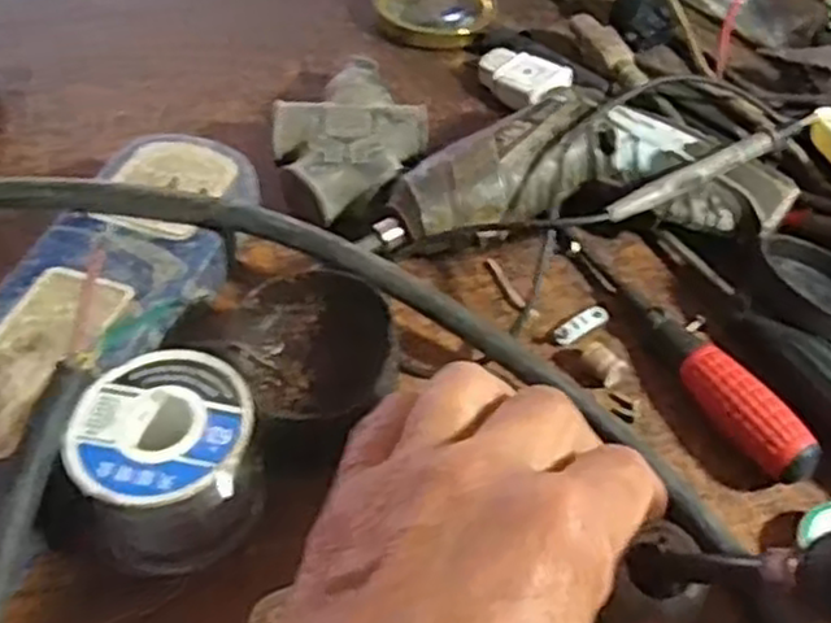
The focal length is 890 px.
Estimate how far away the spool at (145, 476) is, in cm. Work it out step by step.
Edges: (158, 350), (158, 577)
Actual size ≈ 7.2 cm
Apparent size = 577 − 350 = 227 px
Distance = focal length × actual size ÷ apparent size = 890 × 7.2 ÷ 227 = 28.2 cm
